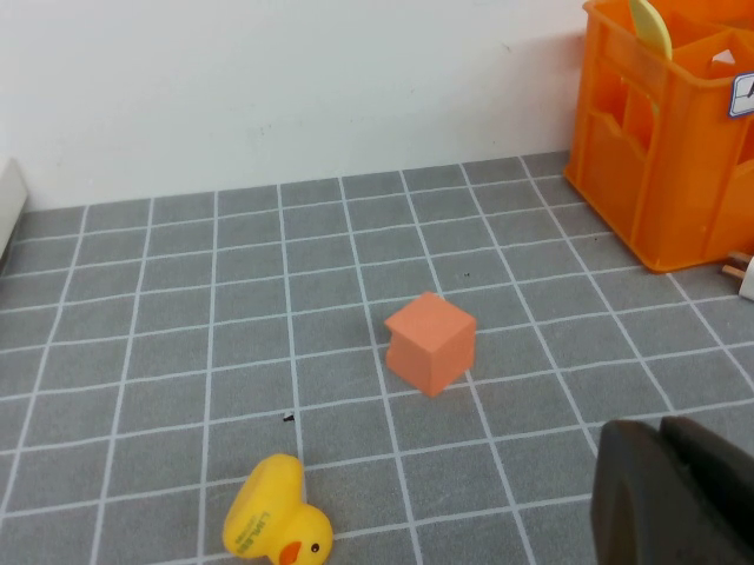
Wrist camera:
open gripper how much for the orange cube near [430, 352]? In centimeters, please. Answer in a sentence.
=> Side to side, the width of the orange cube near [430, 352] is about 5.4 cm.
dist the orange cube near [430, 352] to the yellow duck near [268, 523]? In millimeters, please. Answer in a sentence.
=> Measured in 3D, the distance from the orange cube near [430, 352] to the yellow duck near [268, 523] is 122 mm.
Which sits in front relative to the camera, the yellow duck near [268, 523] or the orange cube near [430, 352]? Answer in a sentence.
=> Of the yellow duck near [268, 523] and the orange cube near [430, 352], nearest the camera position is the yellow duck.
